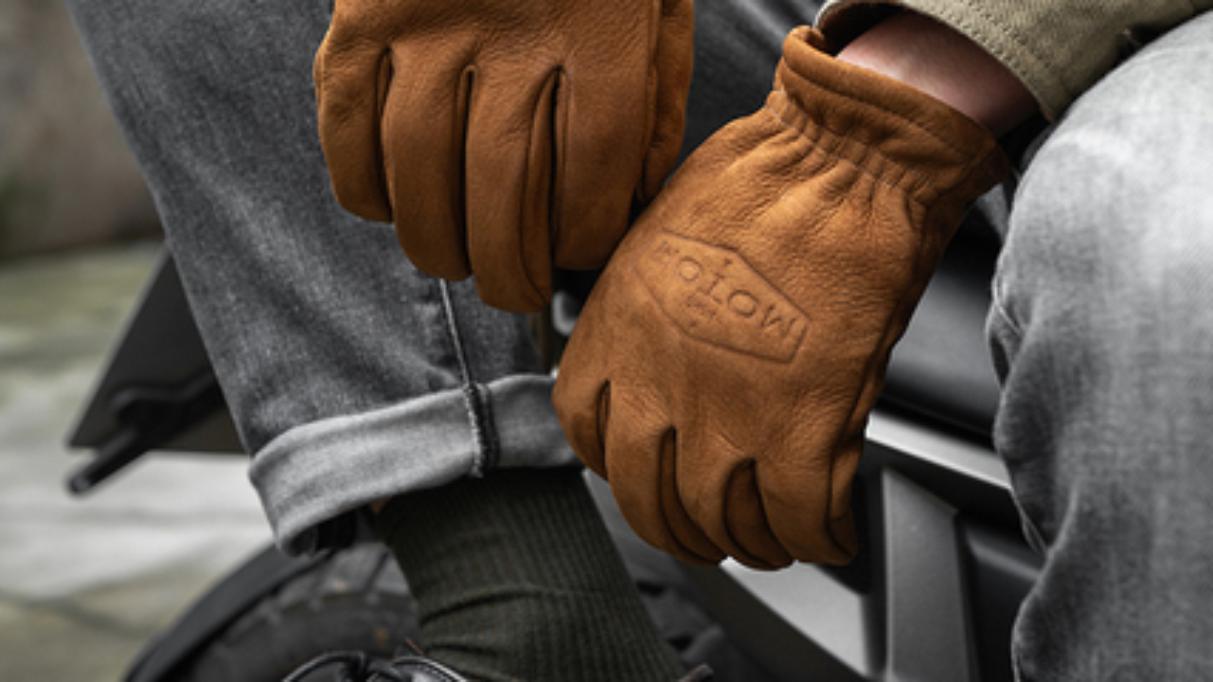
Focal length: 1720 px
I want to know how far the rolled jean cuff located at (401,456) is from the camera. about 72.3 cm
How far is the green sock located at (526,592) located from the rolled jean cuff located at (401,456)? about 8.1 cm
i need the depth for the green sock about 73.9 cm
